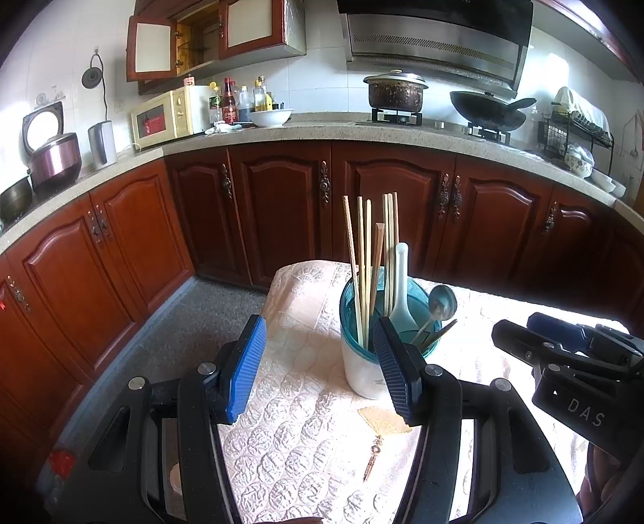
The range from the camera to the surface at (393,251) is 28.2 centimetres.
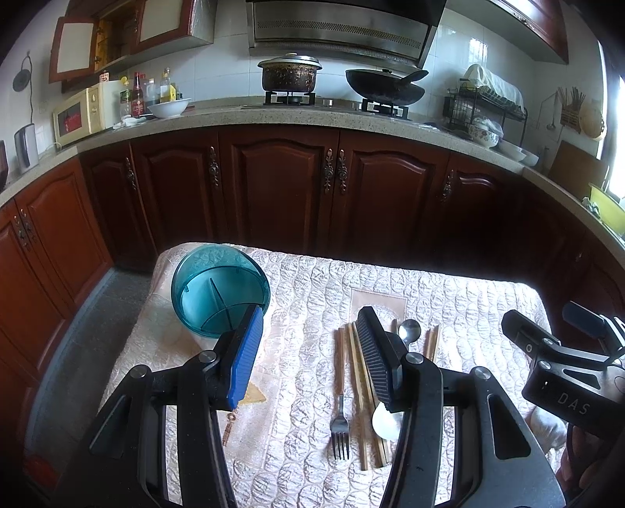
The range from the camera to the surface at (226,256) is 31.0 centimetres.
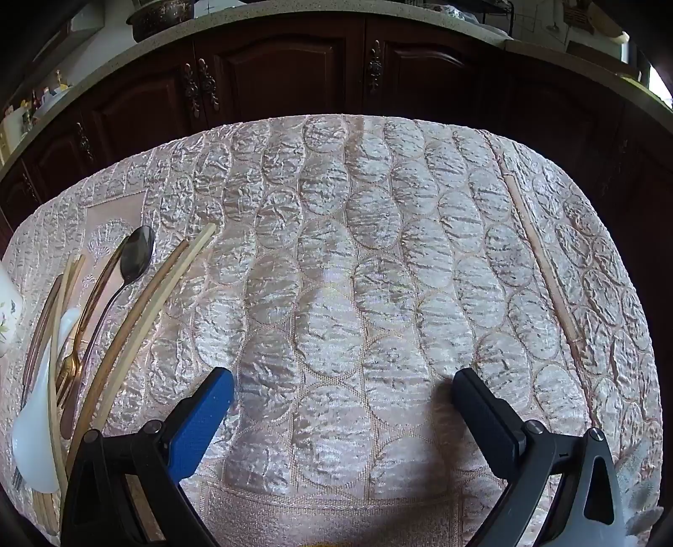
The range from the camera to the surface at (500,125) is 50.5 centimetres.
